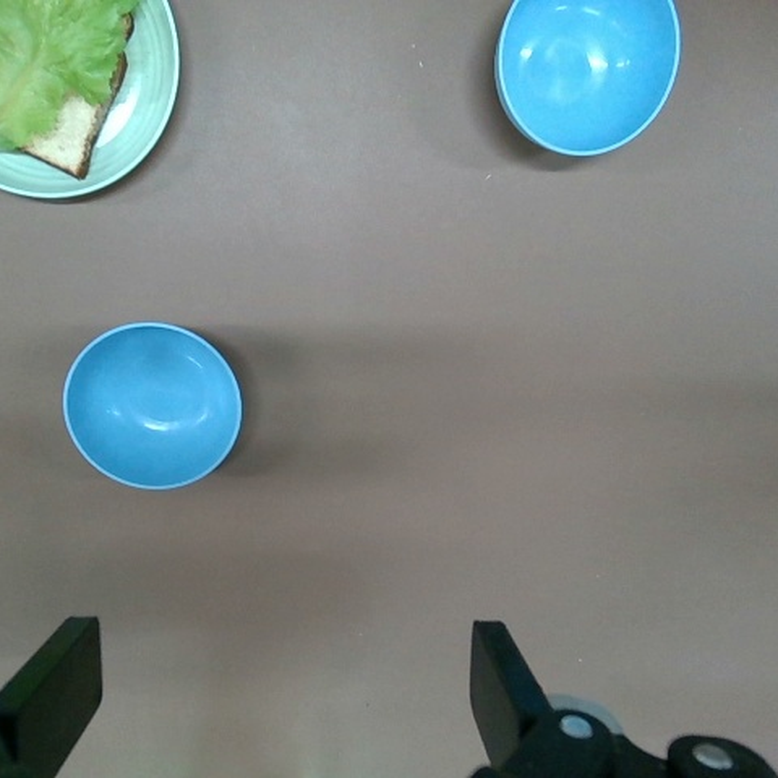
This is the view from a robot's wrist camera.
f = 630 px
| fingertip-to-blue bowl located at (153, 396) displacement | left 14 cm, up 3 cm and forward 37 cm |
